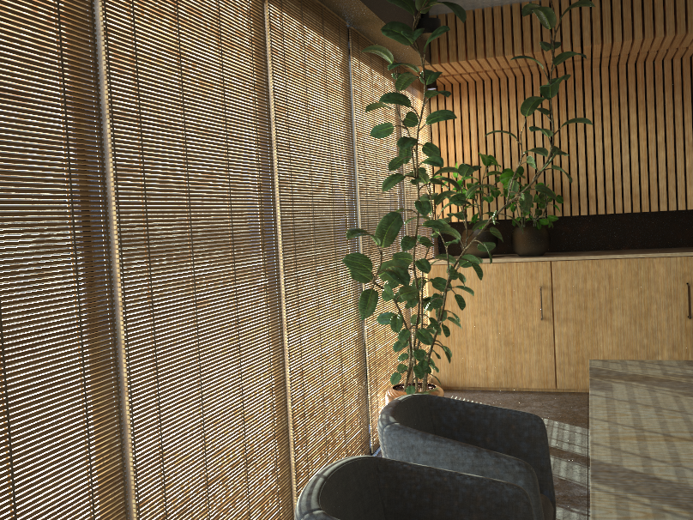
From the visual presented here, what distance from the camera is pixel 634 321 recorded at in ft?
22.8

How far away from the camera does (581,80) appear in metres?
7.52

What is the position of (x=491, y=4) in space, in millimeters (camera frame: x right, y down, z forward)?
(1239, -2189, 6561)

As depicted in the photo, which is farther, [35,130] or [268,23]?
[268,23]

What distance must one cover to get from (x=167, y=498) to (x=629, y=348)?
5.26 m

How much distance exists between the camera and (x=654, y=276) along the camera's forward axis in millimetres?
6880

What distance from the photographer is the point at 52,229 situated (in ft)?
7.41

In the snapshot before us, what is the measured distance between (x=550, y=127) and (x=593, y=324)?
6.90 feet

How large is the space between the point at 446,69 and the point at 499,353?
2733 mm

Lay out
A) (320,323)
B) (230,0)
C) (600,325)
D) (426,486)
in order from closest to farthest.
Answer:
1. (426,486)
2. (230,0)
3. (320,323)
4. (600,325)

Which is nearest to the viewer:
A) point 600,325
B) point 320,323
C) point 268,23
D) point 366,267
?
point 268,23

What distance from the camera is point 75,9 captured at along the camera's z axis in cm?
240

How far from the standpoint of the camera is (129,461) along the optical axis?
2.64 m

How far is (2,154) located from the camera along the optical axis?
207 centimetres

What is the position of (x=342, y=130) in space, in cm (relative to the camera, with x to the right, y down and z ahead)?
(-3, -86, 507)

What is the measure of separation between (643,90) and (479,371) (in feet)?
10.2

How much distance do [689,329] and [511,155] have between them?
2.43 m

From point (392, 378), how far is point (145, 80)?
3.39 m

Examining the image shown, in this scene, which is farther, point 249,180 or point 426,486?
point 249,180

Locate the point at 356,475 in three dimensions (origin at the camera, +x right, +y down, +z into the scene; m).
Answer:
(0.03, 0.70, 2.47)

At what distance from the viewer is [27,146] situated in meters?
2.17

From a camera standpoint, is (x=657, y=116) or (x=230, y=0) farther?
(x=657, y=116)

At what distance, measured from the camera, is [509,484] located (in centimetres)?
249
